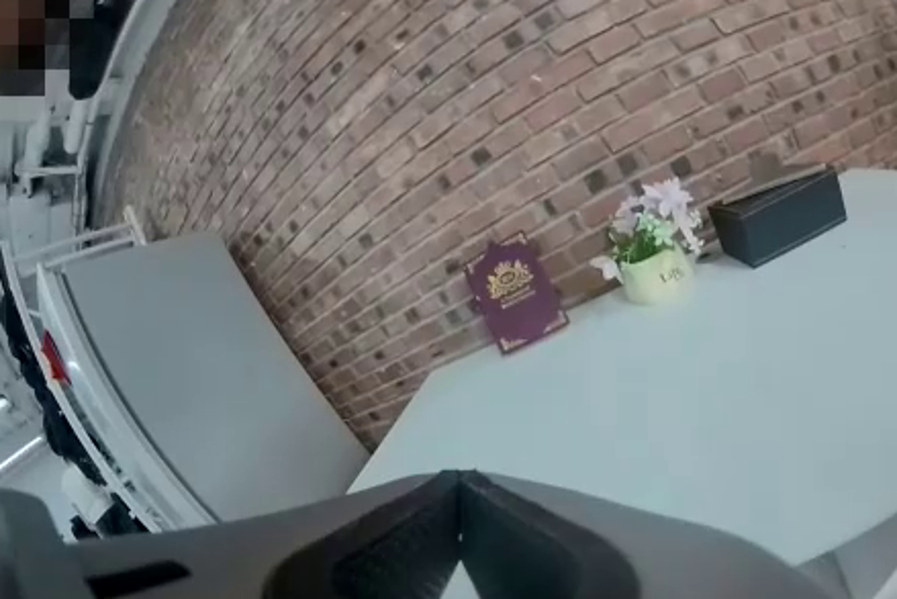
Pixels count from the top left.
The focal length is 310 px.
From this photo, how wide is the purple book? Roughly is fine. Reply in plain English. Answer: The span of the purple book from edge to edge is 15cm.
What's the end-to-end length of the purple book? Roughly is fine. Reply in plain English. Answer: The span of the purple book along its longest direction is 22cm.
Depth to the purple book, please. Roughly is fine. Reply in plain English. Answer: The z-distance from the camera to the purple book is 62cm.
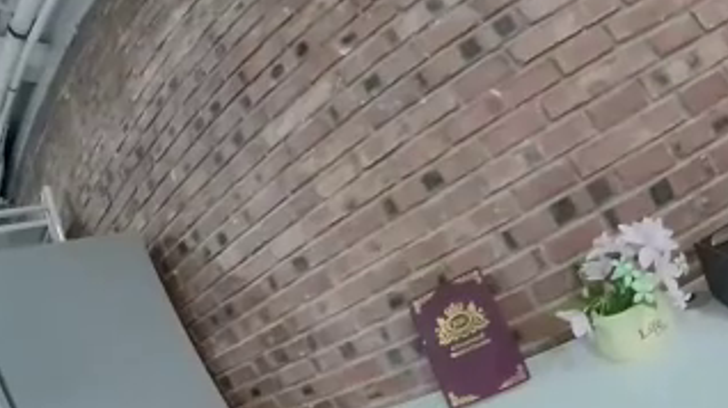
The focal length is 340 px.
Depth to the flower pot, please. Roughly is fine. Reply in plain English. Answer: The z-distance from the camera to the flower pot is 41cm.
